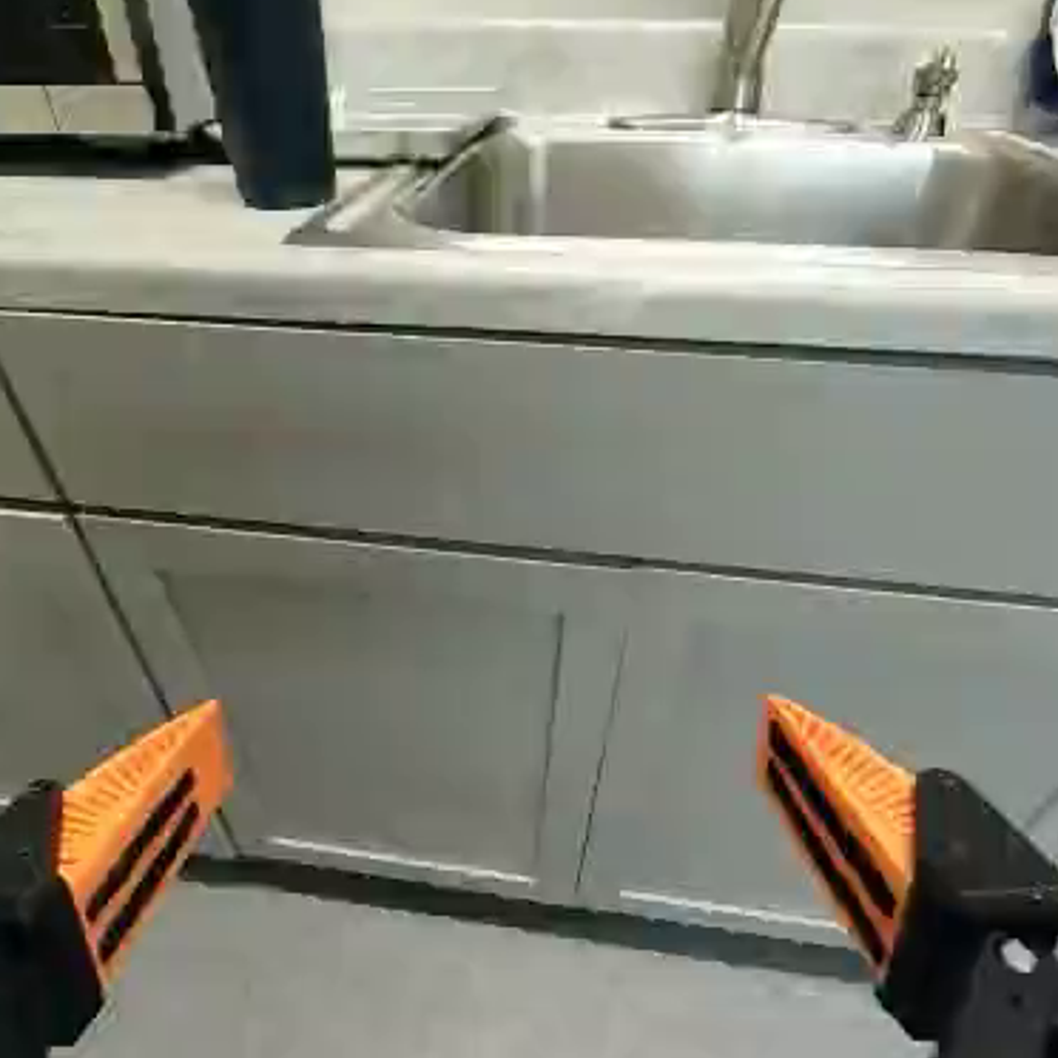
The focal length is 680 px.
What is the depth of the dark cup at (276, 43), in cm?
43.5
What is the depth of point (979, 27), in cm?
70.7
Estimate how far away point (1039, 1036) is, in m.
0.094
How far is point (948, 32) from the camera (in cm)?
70.5
